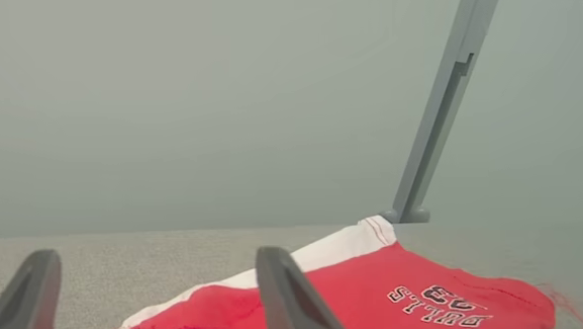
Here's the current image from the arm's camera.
State how much farther from the camera pixel [21, 174] is than pixel [90, 305]. Roughly is fine.
32 cm
State how much farther from the camera pixel [475, 203] is than pixel [348, 82]. Roughly is fine.
21 cm
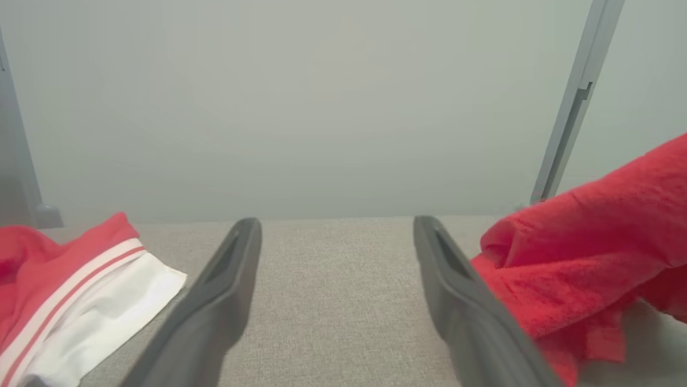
State how much farther from the camera pixel [425, 156] is than pixel [408, 318]. Roughly is fine.
46 cm
State how much farther from the camera pixel [398, 186] is than pixel [101, 4]. Roughly is fine.
21 cm
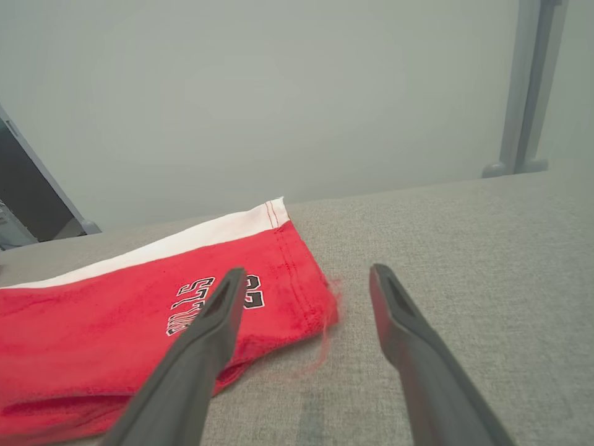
State how much farther from the camera pixel [176, 163] is than pixel [556, 289]. Roughly is fine.
50 cm
State how much farther from the camera pixel [180, 36] is than pixel [356, 240]. Roughly is fine.
28 cm
